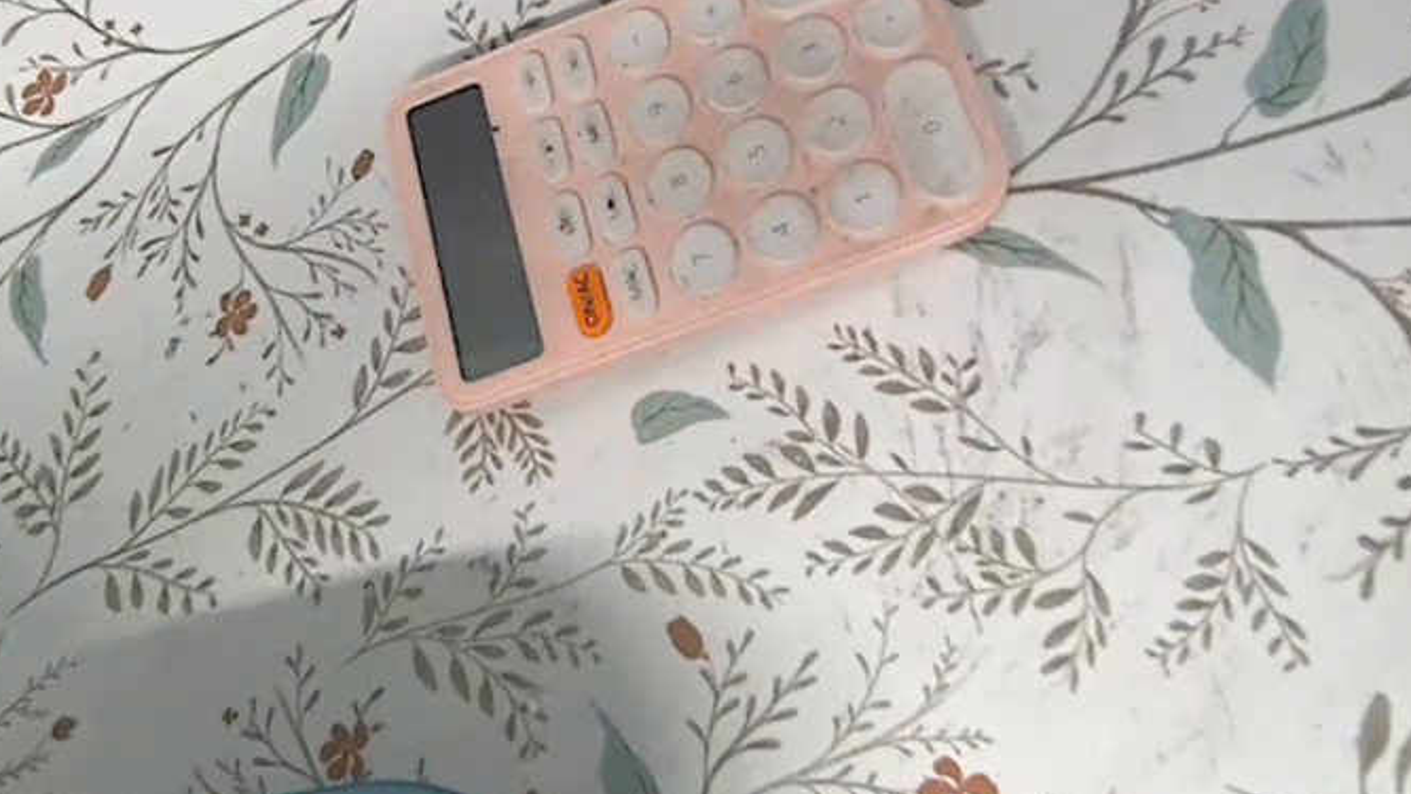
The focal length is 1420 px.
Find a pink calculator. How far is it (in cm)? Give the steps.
Position in the image: (739, 136)
Opposite edges: (416, 260), (961, 50)
Span in pixels = √((961 − 416)² + (260 − 50)²) = 584 px
True span ≈ 14.0 cm
Depth = focal length × true span / span in pixels = 1420 × 14.0 / 584 = 34.0 cm
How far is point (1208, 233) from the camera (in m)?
0.310
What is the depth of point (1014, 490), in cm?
30.6
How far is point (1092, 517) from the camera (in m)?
0.299
